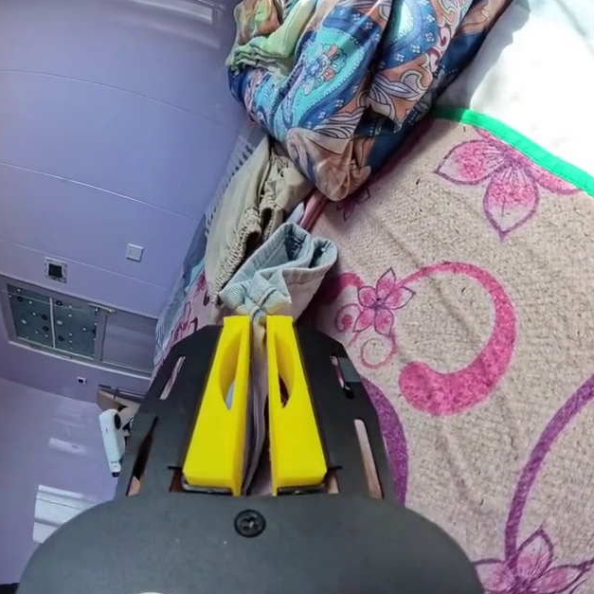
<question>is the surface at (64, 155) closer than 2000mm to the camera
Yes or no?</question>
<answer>yes</answer>
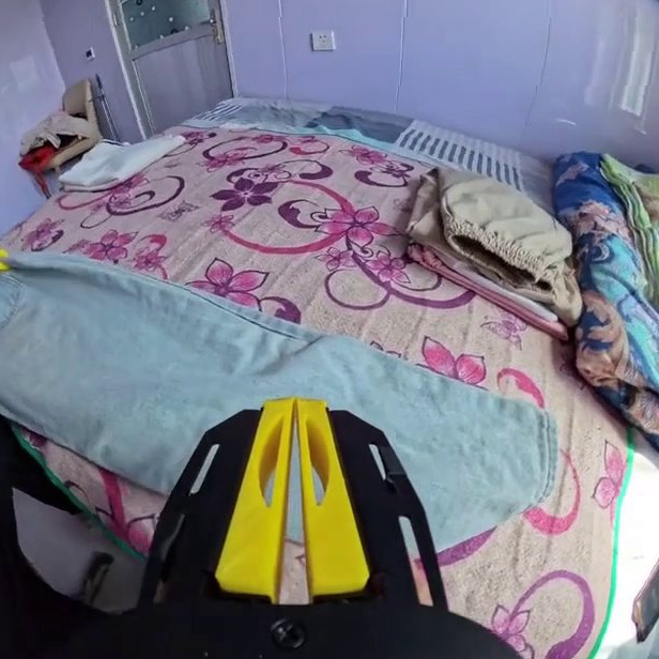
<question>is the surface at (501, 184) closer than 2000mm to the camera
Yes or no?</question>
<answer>yes</answer>
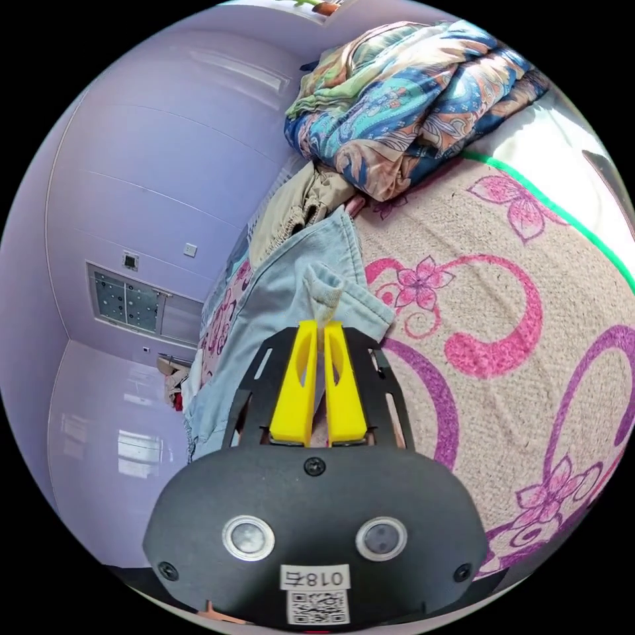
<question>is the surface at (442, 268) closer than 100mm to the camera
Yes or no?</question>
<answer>no</answer>
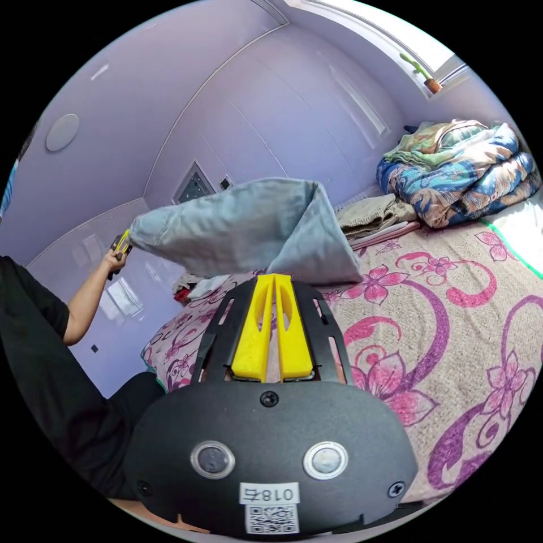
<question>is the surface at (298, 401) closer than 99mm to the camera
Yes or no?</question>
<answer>yes</answer>
